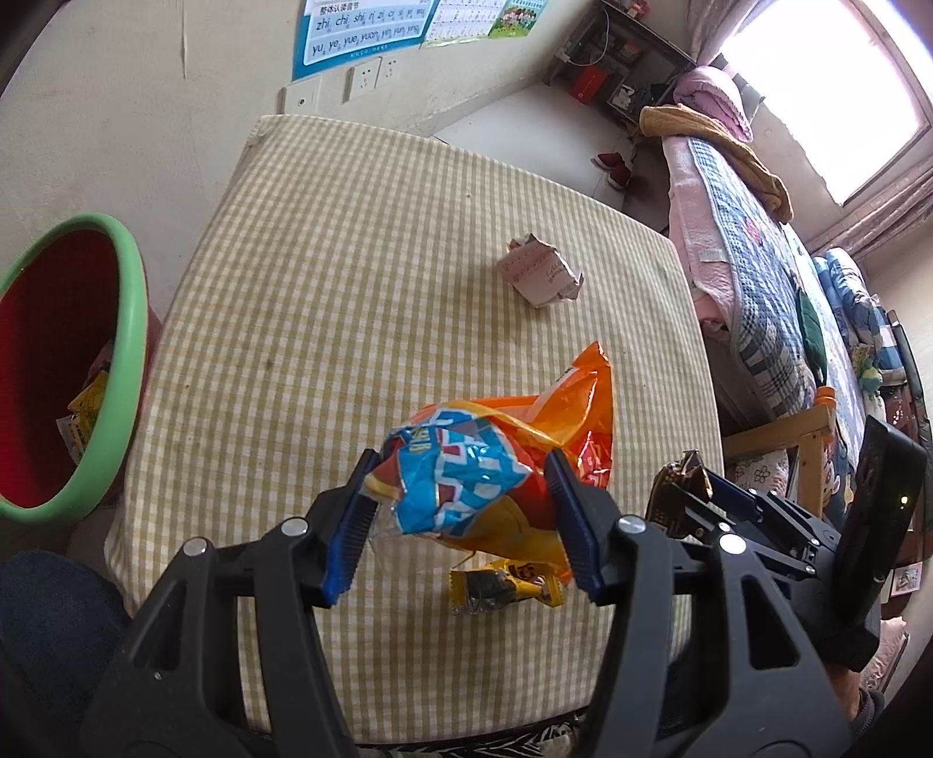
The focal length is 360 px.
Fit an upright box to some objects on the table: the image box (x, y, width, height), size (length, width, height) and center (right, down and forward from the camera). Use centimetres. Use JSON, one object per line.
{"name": "crumpled paper", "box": [497, 234, 87, 74], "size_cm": [6.7, 3.9, 3.8], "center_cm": [6.1, -8.4, 28.3]}

